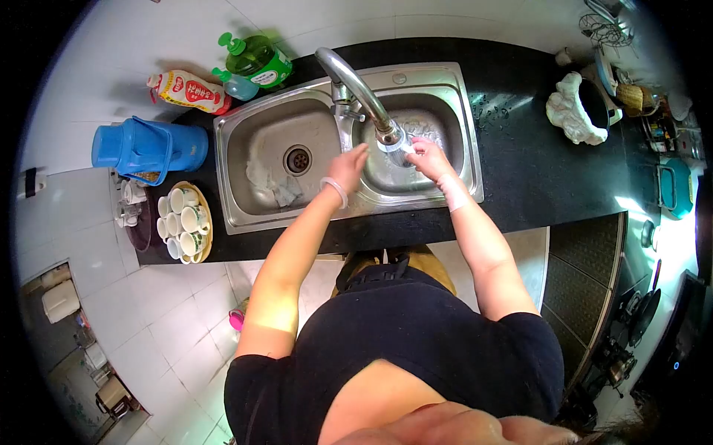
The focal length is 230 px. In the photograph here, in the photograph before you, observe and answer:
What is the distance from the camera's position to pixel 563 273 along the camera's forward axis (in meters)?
1.03

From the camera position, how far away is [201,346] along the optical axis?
1099mm

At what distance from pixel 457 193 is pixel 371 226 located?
0.25 m

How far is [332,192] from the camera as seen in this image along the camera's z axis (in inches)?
16.28

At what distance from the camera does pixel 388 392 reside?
166 millimetres

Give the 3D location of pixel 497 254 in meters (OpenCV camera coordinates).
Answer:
(0.220, 0.047, 0.331)

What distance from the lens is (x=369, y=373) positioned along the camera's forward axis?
0.607 ft

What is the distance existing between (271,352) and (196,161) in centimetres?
66.8

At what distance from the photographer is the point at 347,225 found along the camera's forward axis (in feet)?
1.89

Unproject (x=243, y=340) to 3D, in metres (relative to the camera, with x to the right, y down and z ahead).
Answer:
(-0.154, 0.145, 0.233)

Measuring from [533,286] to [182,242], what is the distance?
6.646ft

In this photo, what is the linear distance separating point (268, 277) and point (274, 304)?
4.8 centimetres

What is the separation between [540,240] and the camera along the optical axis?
1.19 meters

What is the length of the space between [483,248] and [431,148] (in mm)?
213

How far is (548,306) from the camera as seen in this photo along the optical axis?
1171mm

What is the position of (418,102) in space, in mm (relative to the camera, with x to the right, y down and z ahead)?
(161, -370, 596)

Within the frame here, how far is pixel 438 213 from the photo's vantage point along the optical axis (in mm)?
554

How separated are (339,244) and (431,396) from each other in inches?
18.37
